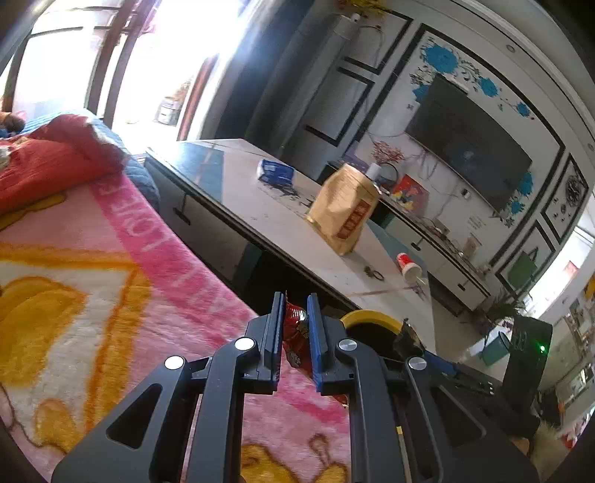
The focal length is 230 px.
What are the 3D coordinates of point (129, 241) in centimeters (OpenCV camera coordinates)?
(-21.8, -0.3, 24.0)

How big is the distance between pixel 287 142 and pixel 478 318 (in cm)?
268.7

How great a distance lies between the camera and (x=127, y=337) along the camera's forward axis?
0.527 ft

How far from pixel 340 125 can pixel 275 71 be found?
0.845 m

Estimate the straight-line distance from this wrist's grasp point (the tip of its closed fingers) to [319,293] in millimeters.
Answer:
495

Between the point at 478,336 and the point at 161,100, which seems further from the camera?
the point at 161,100

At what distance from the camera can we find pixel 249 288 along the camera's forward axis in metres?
0.735

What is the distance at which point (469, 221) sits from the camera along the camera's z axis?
5.813 feet

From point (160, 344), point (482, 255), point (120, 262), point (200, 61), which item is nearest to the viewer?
point (160, 344)

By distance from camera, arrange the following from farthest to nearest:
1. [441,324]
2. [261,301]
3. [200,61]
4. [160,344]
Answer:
[441,324], [200,61], [261,301], [160,344]

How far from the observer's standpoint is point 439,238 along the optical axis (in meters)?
1.787

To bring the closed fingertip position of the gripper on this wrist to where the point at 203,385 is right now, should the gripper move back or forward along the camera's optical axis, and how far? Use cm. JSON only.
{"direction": "back", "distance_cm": 6.6}

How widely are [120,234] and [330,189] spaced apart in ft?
2.039

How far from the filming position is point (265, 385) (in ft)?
0.216

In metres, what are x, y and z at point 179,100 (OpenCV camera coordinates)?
(-1.375, -1.686, 2.024)

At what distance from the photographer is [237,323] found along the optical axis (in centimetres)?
24.1

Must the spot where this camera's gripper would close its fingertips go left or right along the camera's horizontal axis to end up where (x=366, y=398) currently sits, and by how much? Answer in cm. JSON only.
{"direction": "right", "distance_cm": 2.1}

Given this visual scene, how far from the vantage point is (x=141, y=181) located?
20.33 inches

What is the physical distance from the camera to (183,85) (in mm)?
1932

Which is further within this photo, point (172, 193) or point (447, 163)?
point (447, 163)

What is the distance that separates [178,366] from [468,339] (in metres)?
2.465

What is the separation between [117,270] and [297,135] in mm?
2223

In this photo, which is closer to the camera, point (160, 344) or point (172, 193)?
point (160, 344)

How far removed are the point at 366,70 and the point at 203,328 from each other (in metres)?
2.463

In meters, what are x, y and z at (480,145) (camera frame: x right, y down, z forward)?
(1.692, -0.911, 1.439)

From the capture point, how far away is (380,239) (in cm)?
103.5

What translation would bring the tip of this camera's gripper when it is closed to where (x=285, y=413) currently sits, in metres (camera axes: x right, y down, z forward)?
(-0.011, 0.133, 0.050)
